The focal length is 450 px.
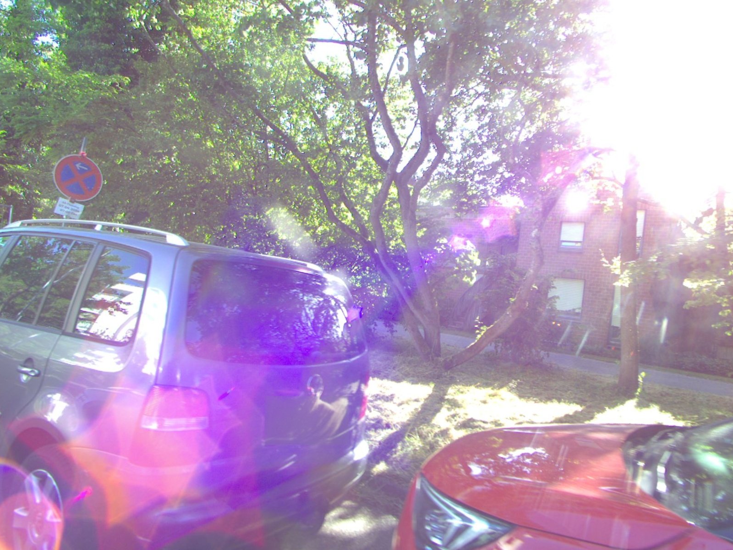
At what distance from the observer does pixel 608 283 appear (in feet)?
56.5

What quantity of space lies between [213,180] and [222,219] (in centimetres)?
136

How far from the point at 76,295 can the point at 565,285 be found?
735 inches

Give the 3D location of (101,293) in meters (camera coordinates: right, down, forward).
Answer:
(-1.22, 0.08, 2.15)

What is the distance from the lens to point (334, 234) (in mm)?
10222

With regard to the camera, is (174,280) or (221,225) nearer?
(174,280)

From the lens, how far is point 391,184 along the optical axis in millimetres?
7502

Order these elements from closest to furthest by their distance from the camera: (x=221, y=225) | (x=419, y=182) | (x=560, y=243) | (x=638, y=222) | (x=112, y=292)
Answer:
(x=112, y=292), (x=419, y=182), (x=221, y=225), (x=638, y=222), (x=560, y=243)

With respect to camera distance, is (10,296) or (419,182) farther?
(419,182)

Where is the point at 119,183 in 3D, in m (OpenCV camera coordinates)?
(-3.69, -1.32, 7.05)

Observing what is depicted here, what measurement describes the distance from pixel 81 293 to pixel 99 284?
0.11 metres

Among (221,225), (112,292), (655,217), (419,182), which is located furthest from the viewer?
(655,217)

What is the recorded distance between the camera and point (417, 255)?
774 centimetres

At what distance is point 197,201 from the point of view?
8.02 m

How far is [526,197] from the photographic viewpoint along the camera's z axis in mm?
9207

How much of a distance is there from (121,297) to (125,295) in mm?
100

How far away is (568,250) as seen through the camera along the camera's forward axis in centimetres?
1829

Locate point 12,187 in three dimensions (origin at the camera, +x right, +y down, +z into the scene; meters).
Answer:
(-9.76, -2.33, 13.14)

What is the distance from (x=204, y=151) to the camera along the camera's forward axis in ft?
29.0

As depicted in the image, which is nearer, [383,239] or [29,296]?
[29,296]

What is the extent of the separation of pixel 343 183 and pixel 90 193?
394cm

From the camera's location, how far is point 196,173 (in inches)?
312

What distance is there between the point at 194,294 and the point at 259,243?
5973mm
